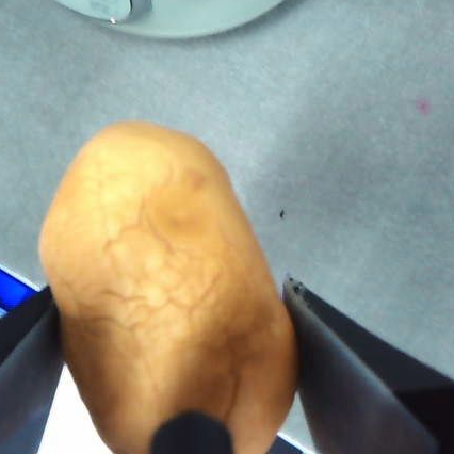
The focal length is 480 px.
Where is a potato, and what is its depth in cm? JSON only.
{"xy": [166, 293], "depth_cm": 9.0}
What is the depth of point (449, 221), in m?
0.347
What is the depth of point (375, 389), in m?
0.086
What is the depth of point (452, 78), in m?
0.362
